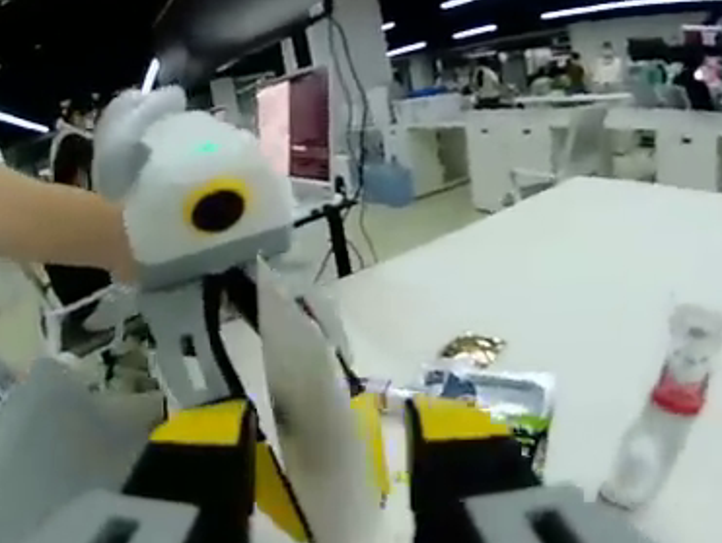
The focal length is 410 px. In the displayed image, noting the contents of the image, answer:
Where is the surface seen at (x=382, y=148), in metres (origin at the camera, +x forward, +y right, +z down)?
(3.906, 0.220, -1.206)

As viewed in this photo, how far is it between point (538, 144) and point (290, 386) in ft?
8.969

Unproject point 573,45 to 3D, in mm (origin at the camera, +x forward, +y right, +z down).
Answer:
(4542, 3084, -3044)

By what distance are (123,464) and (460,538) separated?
34.5cm

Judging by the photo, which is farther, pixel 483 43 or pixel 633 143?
pixel 483 43

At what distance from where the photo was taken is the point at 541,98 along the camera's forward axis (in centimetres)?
421.0

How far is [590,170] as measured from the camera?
5.990 ft

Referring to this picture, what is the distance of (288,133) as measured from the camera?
790mm

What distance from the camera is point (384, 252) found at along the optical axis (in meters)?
2.801

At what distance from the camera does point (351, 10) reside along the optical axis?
436.4cm

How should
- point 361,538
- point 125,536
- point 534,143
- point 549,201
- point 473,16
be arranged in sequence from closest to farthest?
point 125,536, point 361,538, point 549,201, point 534,143, point 473,16

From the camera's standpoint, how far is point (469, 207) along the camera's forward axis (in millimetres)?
3373

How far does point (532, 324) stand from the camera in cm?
48.6

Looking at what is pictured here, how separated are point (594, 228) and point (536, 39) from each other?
5.417 meters

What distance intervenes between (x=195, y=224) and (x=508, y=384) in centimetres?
35.3

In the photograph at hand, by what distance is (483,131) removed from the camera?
2.829m

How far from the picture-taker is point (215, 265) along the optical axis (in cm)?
17.5

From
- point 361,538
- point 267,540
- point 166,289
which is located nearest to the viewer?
point 361,538

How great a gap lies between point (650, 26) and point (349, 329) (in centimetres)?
590.4

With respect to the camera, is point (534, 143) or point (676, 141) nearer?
point (676, 141)

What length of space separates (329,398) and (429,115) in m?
3.793

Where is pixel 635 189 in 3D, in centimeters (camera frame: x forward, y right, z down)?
(86.2, 71.1, -18.3)

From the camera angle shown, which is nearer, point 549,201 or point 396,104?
point 549,201
